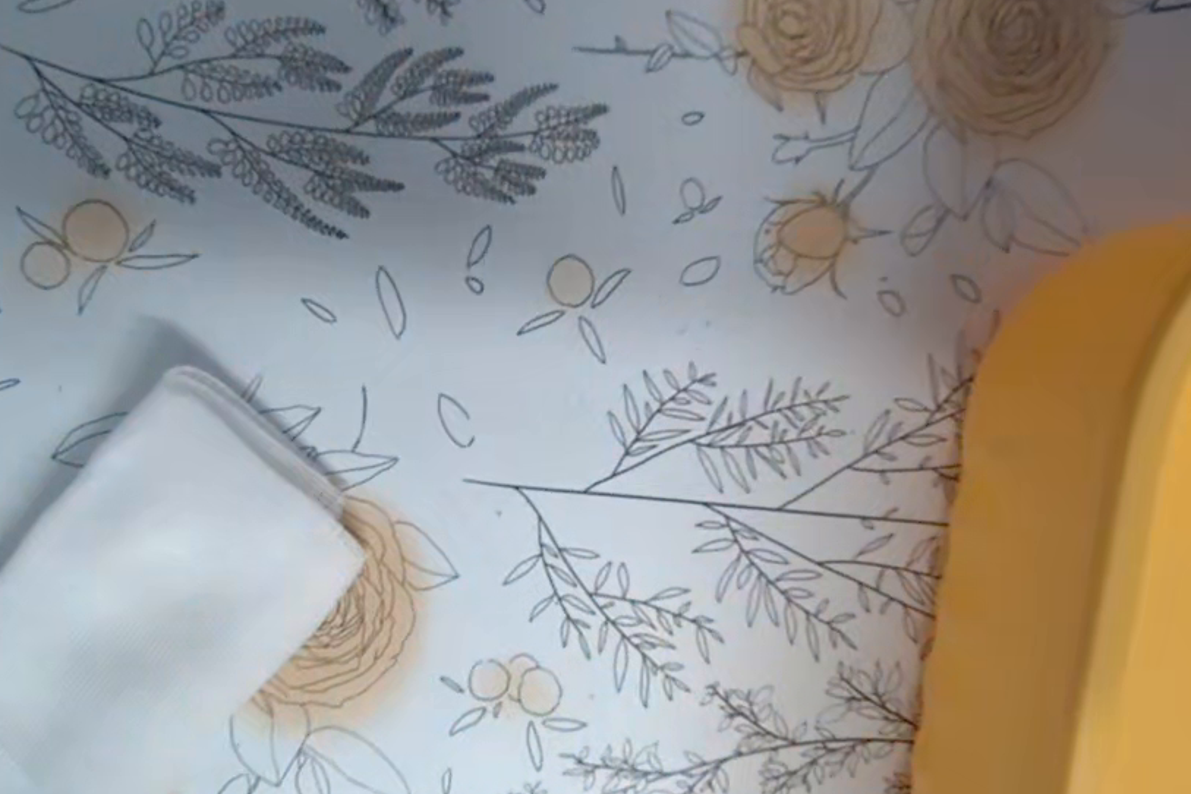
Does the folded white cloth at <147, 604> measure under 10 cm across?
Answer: yes
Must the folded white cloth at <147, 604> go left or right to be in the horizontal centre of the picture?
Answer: right
